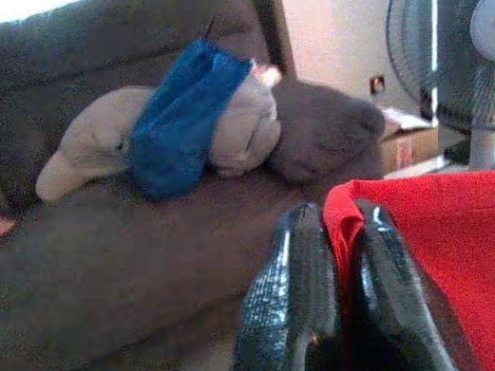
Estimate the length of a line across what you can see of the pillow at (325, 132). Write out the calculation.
Physical span ≈ 21.0 cm
Endpoints: (281, 130), (380, 135)
Span in the image = √((380 - 281)² + (135 - 130)²) = 99 px
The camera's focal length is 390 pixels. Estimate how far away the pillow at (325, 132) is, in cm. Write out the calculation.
Depth = focal length × physical span / span in the image = 390 × 21.0 / 99 = 82.7 cm
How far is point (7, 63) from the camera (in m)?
0.937
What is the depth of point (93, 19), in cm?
97.5
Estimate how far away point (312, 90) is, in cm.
91.1
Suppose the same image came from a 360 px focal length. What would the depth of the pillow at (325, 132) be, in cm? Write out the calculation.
Depth = focal length × physical span / span in the image = 360 × 21.0 / 99 = 76.4 cm
